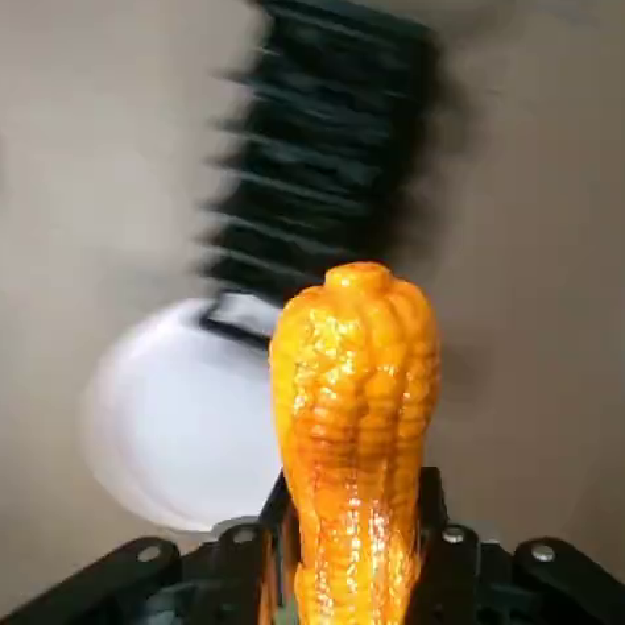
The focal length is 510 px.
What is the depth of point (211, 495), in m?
0.32
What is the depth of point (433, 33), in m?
0.34
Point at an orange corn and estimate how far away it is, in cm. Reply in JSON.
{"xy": [355, 344], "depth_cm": 11.7}
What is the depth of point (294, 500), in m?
0.13
